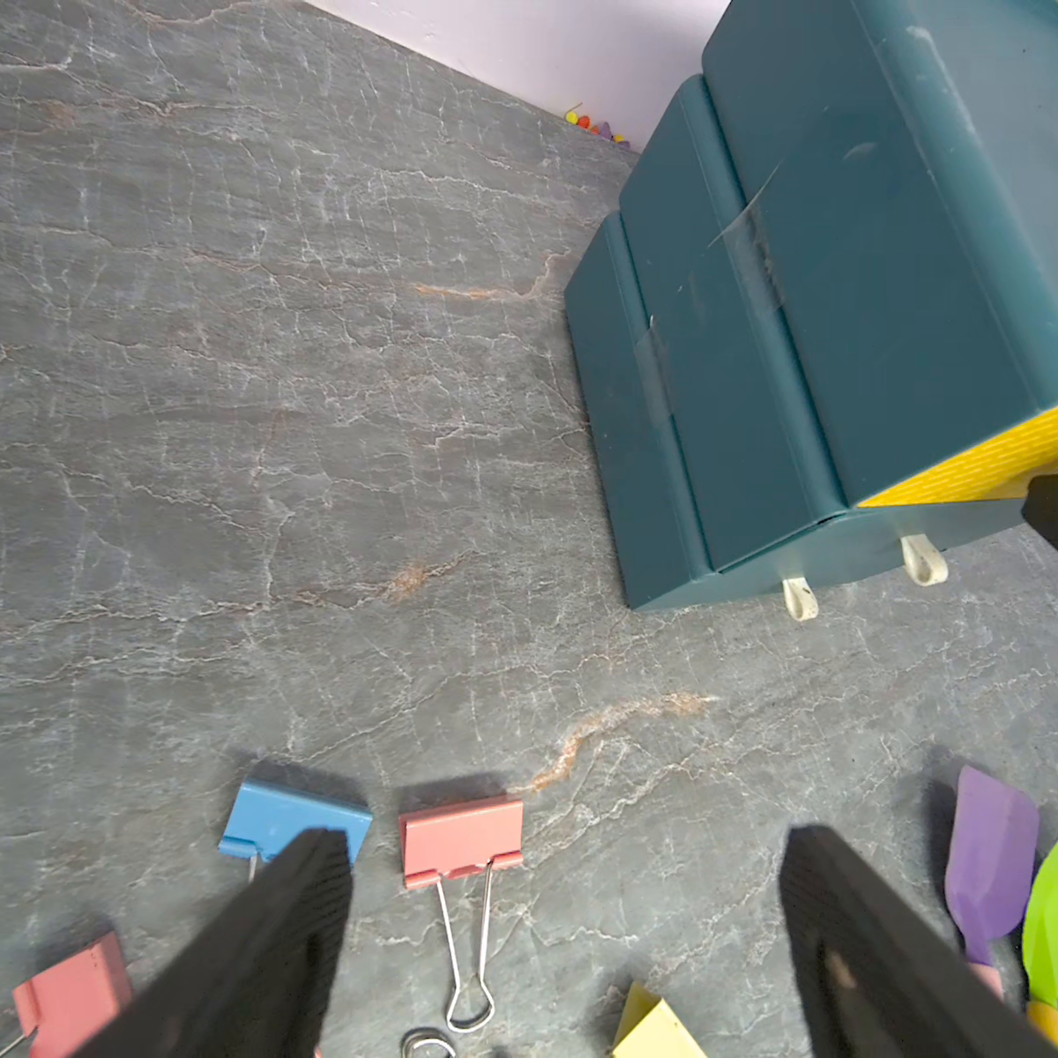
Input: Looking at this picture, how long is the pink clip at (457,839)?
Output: 0.051 meters
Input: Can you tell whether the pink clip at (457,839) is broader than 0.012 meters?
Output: yes
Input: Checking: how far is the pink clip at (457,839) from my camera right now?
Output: 0.250 meters
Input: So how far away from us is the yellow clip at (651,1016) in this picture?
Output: 0.252 meters
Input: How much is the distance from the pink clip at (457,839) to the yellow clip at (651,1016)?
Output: 0.109 meters
